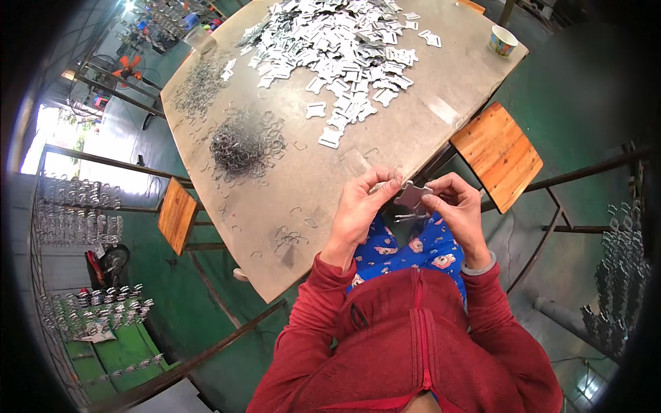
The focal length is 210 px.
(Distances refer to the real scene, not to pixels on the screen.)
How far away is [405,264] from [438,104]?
40.0 centimetres

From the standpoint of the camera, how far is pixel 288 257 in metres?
0.472

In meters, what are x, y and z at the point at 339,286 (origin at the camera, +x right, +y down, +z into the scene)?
(0.007, 0.117, 0.312)

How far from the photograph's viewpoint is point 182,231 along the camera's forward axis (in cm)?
78.4

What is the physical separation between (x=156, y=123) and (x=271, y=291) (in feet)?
9.347

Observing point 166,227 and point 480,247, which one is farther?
point 166,227

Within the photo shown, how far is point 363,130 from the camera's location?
1.494 ft

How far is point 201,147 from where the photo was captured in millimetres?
576

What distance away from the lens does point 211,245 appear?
97.7 centimetres

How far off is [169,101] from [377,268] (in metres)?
1.124

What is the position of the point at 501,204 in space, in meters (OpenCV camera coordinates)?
(0.511, -0.019, 0.500)

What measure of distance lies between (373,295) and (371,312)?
0.134 ft

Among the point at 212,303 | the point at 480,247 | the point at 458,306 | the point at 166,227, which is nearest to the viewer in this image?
the point at 480,247

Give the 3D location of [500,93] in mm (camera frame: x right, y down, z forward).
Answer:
(1206, -851, 997)

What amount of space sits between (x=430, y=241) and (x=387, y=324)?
358mm

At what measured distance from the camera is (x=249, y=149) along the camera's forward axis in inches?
19.07

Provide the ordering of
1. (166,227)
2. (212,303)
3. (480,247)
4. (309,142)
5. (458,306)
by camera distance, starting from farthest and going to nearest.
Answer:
(212,303)
(166,227)
(309,142)
(458,306)
(480,247)

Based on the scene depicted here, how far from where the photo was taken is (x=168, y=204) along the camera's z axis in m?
0.818

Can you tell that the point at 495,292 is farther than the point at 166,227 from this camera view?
No

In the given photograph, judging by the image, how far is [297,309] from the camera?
32.6cm

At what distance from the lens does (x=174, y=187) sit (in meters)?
0.816

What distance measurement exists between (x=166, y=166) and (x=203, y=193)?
194.4cm
